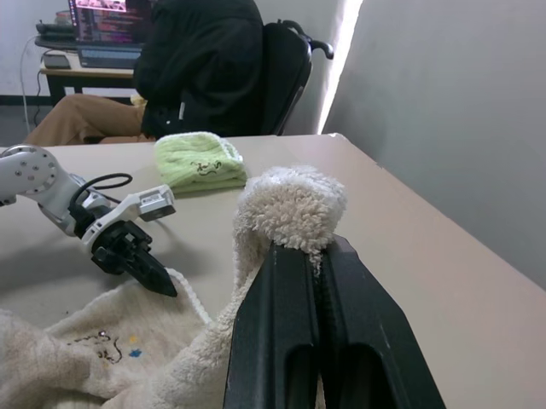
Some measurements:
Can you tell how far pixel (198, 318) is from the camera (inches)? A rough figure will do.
14

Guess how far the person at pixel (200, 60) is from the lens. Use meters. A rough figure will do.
0.91

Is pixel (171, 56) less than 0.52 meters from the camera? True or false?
False.

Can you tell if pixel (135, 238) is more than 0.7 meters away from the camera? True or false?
False.

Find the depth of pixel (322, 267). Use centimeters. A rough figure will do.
8

